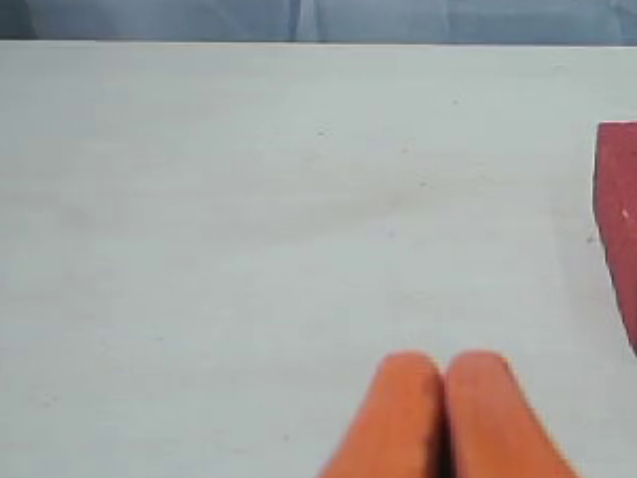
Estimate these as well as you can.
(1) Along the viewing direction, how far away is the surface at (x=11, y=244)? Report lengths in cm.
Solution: 51.2 cm
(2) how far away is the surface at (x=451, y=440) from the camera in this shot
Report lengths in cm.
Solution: 9.6 cm
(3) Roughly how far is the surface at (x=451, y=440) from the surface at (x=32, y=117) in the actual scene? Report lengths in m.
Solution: 0.565 m
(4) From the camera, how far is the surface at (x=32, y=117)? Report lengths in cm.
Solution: 62.5 cm
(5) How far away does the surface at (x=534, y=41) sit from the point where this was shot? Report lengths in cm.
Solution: 71.6 cm
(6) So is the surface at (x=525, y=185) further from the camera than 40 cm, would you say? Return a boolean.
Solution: True
